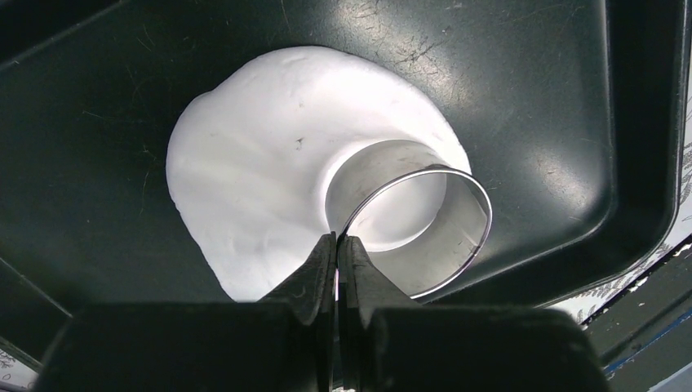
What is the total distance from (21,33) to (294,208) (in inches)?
4.94

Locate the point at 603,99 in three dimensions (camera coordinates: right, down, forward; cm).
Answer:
(12.9, -5.1, 17.5)

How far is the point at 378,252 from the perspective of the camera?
0.642ft

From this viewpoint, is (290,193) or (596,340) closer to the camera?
(290,193)

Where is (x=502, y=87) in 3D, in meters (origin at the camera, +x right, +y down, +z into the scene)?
(0.074, -0.054, 0.167)

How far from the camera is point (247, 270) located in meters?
0.195

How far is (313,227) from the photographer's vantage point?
185 millimetres

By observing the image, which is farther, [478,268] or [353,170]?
[478,268]

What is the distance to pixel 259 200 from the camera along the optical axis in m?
0.171

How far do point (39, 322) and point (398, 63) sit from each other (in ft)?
0.753

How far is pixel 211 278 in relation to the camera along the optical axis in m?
0.201

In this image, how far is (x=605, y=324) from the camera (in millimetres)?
260

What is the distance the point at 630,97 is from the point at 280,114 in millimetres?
167

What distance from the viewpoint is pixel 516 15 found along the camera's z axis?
15.2 centimetres

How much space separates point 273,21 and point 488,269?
0.184 metres

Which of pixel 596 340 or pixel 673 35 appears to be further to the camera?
pixel 596 340

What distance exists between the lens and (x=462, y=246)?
0.174 m

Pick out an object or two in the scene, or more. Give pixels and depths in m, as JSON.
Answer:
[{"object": "cutter", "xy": [447, 263], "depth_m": 0.177}, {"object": "tray", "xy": [530, 106], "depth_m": 0.173}, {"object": "dough", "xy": [253, 180], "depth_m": 0.163}]
